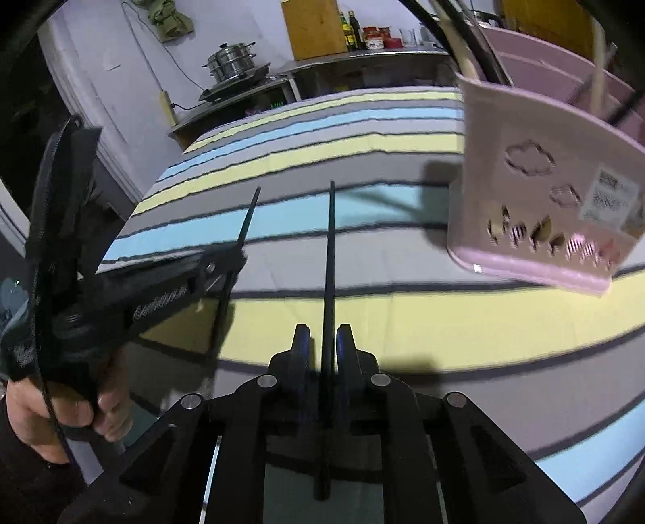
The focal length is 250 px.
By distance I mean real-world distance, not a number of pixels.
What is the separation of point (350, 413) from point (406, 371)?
5.8 cm

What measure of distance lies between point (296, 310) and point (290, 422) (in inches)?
3.58

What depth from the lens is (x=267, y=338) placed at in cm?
14.7

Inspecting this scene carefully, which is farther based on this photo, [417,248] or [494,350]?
[417,248]

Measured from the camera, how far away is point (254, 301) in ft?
0.547

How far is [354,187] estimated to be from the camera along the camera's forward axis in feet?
0.682

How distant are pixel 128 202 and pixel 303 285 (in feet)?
6.434

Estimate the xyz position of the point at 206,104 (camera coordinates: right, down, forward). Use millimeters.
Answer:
(-639, -928, 1051)

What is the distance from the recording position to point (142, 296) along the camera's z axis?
81 mm

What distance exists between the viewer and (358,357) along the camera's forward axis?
93 mm

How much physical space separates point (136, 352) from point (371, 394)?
211mm

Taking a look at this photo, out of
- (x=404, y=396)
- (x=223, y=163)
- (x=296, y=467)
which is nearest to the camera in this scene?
(x=404, y=396)

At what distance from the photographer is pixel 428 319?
4.94 inches

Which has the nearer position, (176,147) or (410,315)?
(410,315)

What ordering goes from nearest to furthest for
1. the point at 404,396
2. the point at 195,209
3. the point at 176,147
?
the point at 404,396, the point at 195,209, the point at 176,147

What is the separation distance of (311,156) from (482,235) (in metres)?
0.207

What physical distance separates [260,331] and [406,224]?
0.124 metres

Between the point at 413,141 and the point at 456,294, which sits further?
the point at 413,141

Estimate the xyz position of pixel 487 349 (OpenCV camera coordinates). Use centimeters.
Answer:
(8.8, 4.2, 10.5)

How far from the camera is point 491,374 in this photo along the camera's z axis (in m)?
0.097

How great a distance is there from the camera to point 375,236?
16.9 cm

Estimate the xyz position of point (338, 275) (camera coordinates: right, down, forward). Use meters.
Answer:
(0.012, 0.003, 0.159)

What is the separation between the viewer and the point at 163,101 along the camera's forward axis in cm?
91.1
